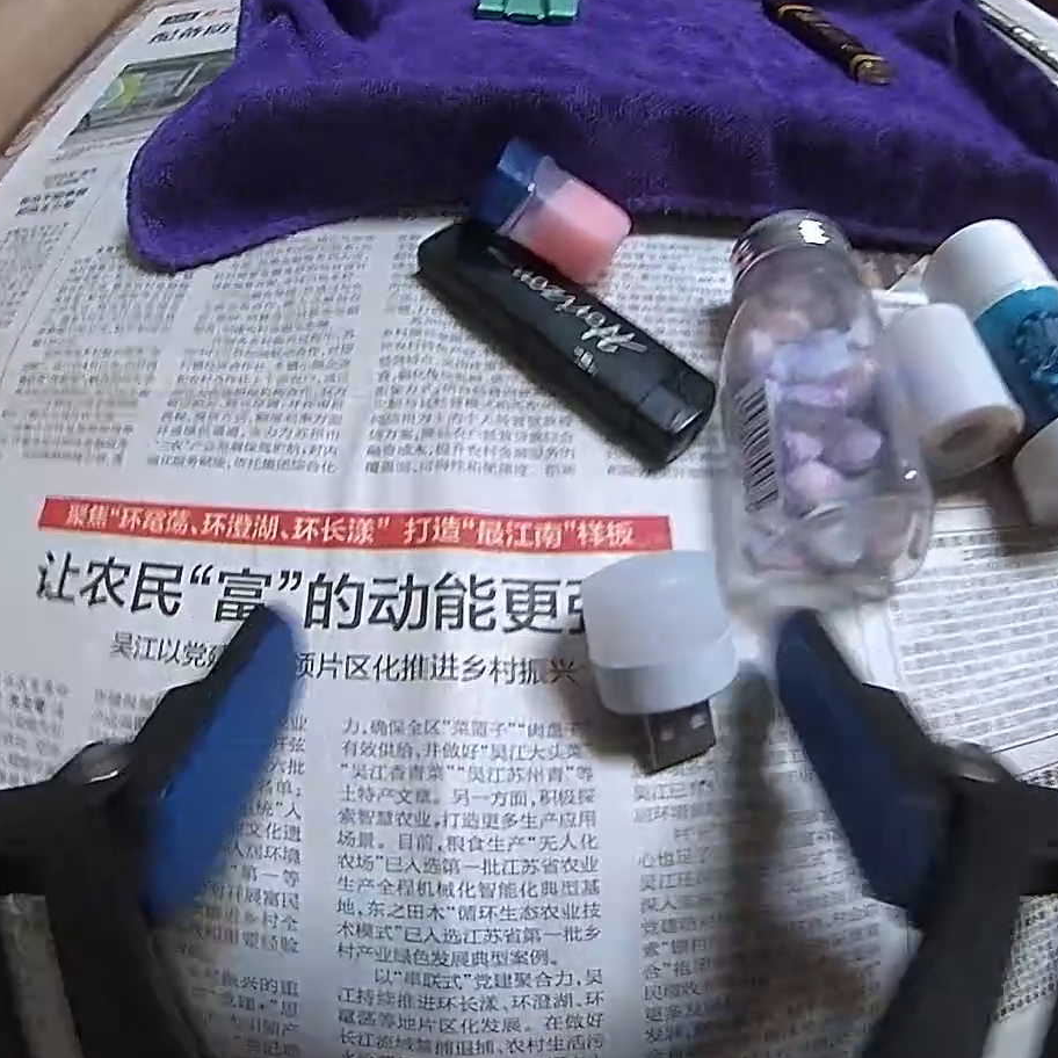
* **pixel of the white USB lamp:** (660, 644)
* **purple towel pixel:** (664, 87)
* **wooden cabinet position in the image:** Not in frame
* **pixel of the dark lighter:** (826, 37)
